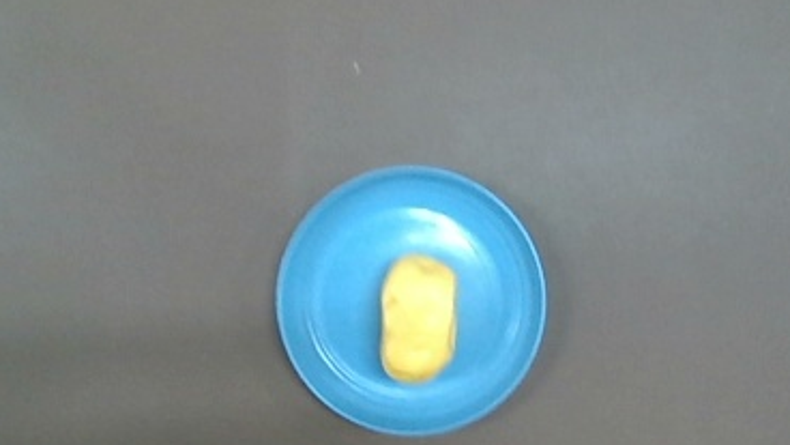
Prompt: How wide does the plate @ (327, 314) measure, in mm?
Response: 198 mm

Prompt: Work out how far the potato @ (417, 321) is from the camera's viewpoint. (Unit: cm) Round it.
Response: 58 cm

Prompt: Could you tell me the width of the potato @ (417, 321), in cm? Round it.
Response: 5 cm

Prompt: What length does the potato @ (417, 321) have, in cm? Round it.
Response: 9 cm

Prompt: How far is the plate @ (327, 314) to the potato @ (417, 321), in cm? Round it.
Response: 8 cm

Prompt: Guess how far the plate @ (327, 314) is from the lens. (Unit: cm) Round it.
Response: 62 cm

